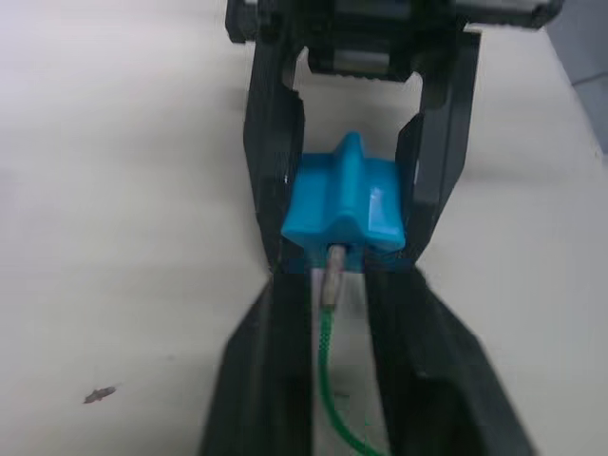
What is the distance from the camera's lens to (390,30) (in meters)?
0.106

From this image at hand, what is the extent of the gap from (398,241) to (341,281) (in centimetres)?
1.8

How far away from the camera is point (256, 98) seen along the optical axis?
10.4cm

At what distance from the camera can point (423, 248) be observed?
0.099 meters

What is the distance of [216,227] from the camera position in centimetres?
11.5

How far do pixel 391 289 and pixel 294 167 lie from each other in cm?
4.5

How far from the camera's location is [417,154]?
0.096 meters

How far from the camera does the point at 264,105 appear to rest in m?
0.101

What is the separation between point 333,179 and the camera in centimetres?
9.8

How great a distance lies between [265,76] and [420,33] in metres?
0.046

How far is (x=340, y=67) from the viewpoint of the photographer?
12.3 centimetres

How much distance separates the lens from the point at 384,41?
11.3 centimetres

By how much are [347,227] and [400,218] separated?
0.015 meters

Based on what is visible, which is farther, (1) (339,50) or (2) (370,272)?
(1) (339,50)

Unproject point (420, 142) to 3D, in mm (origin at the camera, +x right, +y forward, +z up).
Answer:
(30, 96, 22)

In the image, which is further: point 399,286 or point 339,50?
point 339,50

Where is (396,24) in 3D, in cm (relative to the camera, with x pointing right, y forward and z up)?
(2.6, 10.4, 5.7)

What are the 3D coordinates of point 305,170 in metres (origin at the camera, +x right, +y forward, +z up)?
(0.000, 0.107, 0.016)

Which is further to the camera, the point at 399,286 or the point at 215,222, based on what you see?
the point at 215,222

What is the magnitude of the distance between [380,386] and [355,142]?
0.210 ft
